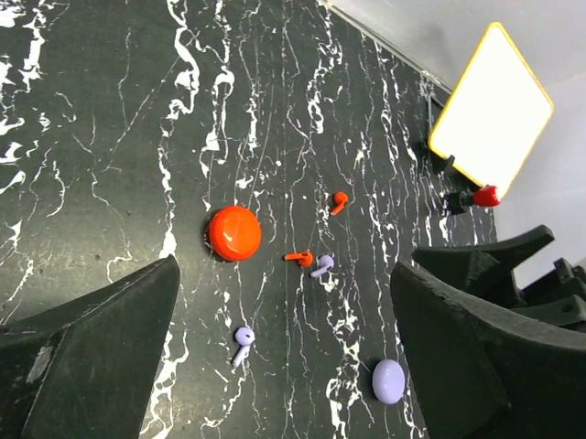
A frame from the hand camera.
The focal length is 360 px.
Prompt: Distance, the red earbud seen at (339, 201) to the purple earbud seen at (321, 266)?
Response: around 8.6 cm

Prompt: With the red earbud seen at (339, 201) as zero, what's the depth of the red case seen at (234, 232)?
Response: around -12.3 cm

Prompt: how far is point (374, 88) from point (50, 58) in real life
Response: around 42.5 cm

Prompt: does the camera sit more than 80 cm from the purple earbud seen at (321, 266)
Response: nope

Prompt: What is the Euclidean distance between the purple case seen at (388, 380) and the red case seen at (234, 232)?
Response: around 26.2 cm

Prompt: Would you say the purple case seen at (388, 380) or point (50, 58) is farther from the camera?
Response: the purple case seen at (388, 380)

